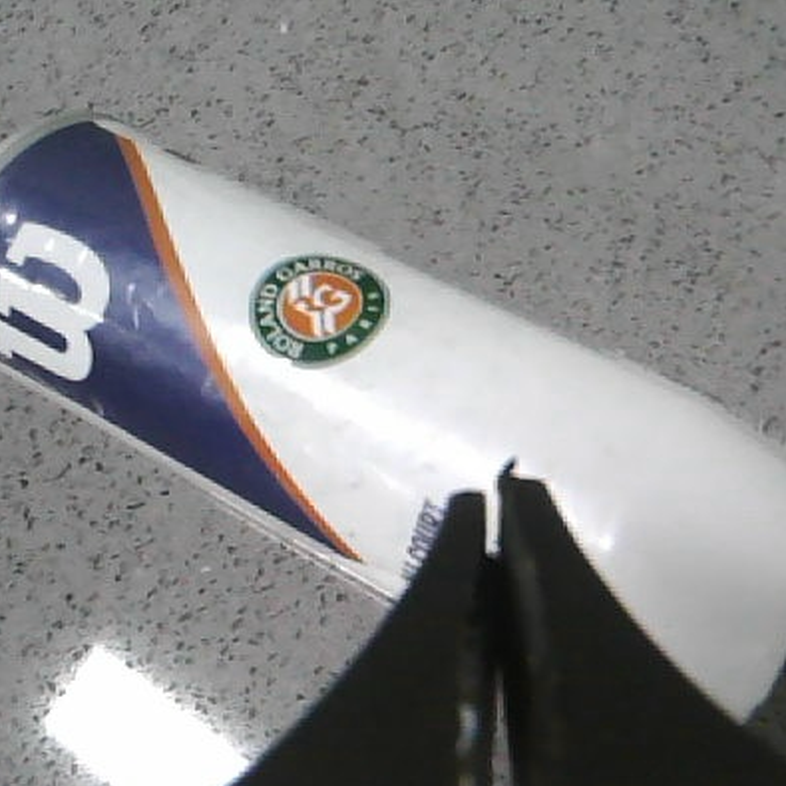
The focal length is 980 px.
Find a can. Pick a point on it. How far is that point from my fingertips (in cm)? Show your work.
Where the fingertips would meet: pixel (506, 560), depth: about 11.7 cm
Can: pixel (325, 385), depth: about 20.4 cm
Forward = object depth - fingertip depth = 20.4 - 11.7 = 8.7 cm
Right of the fingertips: about -3.5 cm
Down from the fingertips: about -1.2 cm
Straight-line distance = sqrt(forward^2 + right^2 + down^2) = sqrt(8.7^2 + (-3.5)^2 + (-1.2)^2) = 9.5 cm
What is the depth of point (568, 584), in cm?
8.9
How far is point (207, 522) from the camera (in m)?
0.27
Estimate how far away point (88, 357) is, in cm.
22.0
